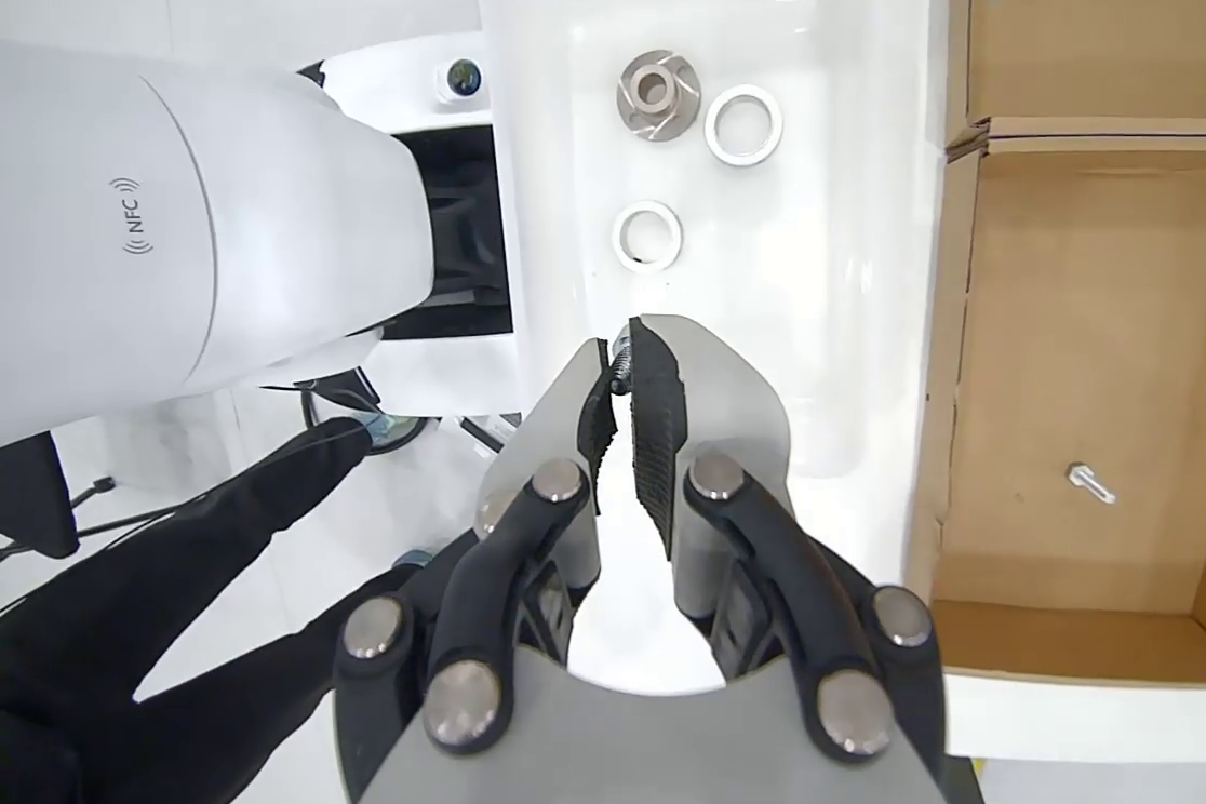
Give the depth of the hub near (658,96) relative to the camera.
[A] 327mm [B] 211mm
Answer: A
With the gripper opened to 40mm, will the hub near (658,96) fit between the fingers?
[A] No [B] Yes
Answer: A
